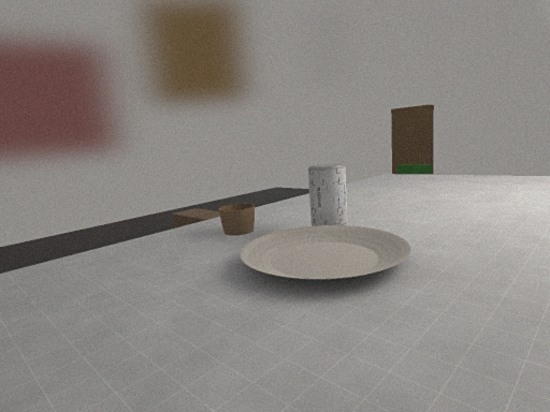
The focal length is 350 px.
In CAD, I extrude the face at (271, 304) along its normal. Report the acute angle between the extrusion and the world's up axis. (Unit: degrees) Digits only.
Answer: 0
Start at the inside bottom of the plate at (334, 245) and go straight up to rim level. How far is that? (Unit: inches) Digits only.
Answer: 0.7
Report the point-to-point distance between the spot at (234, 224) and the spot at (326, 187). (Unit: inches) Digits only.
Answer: 7.4
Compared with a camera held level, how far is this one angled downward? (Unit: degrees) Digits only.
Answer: 11
